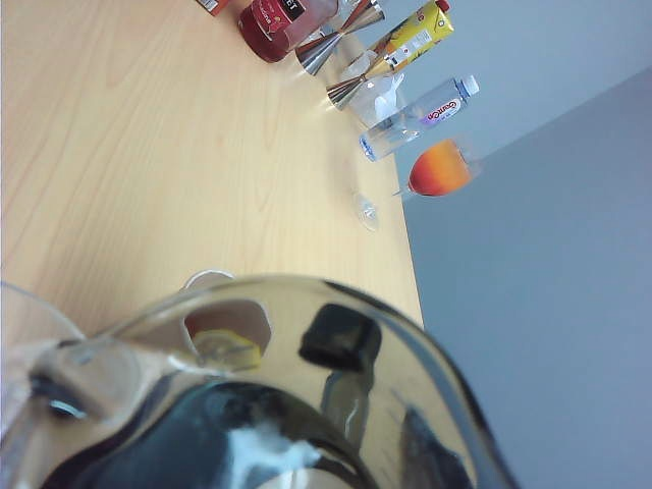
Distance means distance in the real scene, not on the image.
* **distance the spot at (609, 395) to the spot at (434, 93):** 1.1 m
* **the spot at (552, 301) compared to the spot at (447, 228), nearer:** the spot at (552, 301)
* **distance from camera to the spot at (434, 93):** 0.8 m
* **camera range to the spot at (636, 464):** 1.3 m
* **the spot at (588, 377) distance from lens:** 1.5 m
* **depth to the spot at (609, 395):** 1.4 m
* **distance between the spot at (245, 93) and the spot at (636, 464):** 1.4 m
* **the spot at (245, 93) camera distance:** 0.6 m
